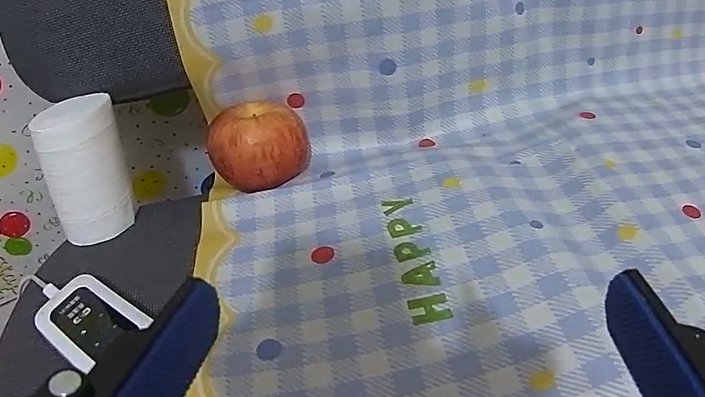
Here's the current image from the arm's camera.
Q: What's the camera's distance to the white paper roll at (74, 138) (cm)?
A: Roughly 29.1 centimetres.
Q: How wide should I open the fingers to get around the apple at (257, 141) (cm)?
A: 8.1 centimetres
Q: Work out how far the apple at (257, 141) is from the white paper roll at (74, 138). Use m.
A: They're about 0.143 metres apart.
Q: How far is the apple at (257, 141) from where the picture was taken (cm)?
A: About 35.3 centimetres from the camera.
